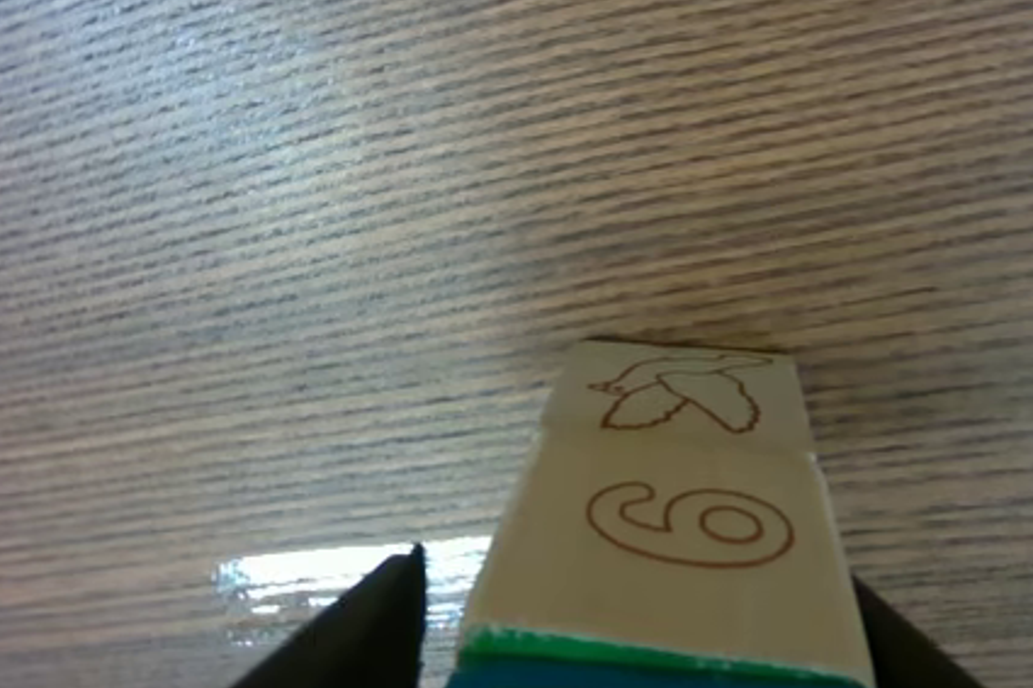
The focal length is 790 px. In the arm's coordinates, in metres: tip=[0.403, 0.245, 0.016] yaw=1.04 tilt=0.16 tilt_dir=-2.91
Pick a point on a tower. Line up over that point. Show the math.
Tower: pixel (684, 523)
Spot straight below the gripper: (631, 483)
Gap right in the picture ~ 0.008 m
Gap up in the picture ~ 0.018 m (measured parallel to the ground, though from here the point appears below the landing spot)
Picture right, in the arm's axes = (cos(yaw), sin(yaw)) = (cos(1.04), sin(1.04)) = (0.506, 0.862)
Picture up, in the arm's axes = (-sin(yaw), cos(yaw)) = (-0.862, 0.506)
Move = gap right * picture right + gap up * picture up = 0.008 * (0.506, 0.862) + 0.018 * (-0.862, 0.506) = (-0.011, 0.016) m
Goal = tip + move = (0.403, 0.245) + (-0.011, 0.016) = (0.392, 0.261) m
Distance to move = sqrt((-0.011)**2 + 0.016**2) = 0.019 m
Lined up before the move (within 0.02 m)? 0.019 < 0.02, so yes
